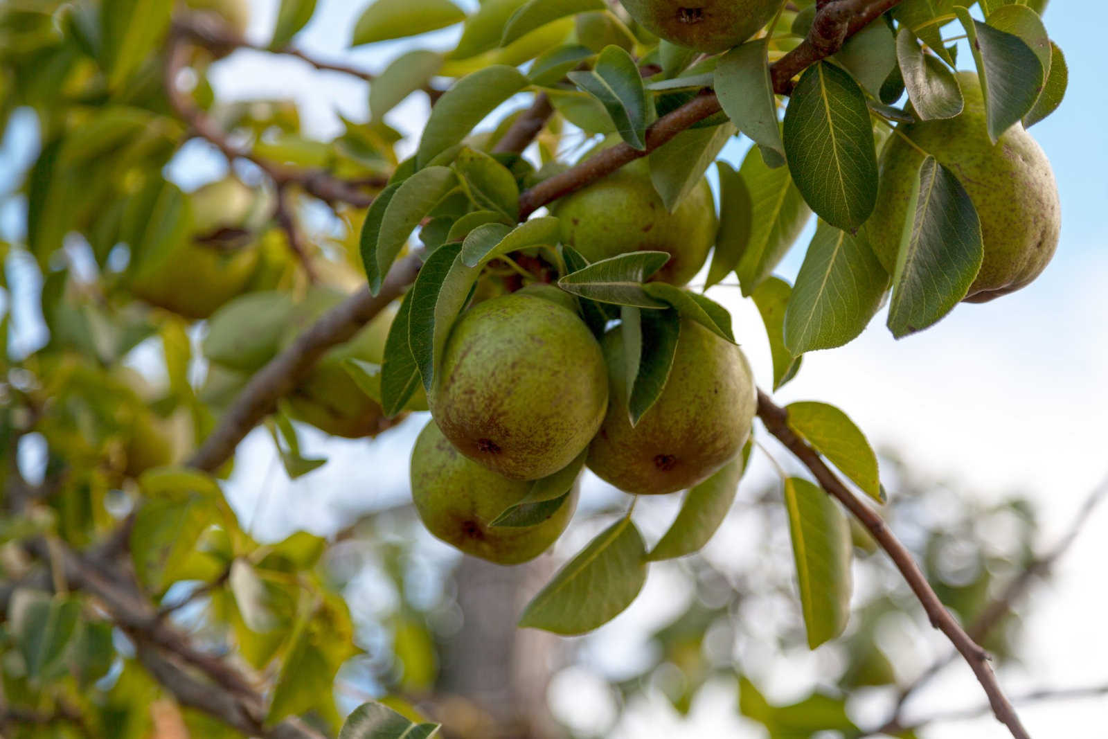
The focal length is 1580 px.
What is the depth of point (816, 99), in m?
0.573
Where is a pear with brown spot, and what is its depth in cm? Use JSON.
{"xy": [989, 188], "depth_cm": 57.1}
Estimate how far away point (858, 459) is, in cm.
65.9
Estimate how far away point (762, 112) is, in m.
0.555
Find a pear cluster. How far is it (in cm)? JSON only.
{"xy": [564, 417], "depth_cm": 57.4}
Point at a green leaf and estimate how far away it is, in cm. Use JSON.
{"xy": [935, 251], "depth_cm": 55.4}
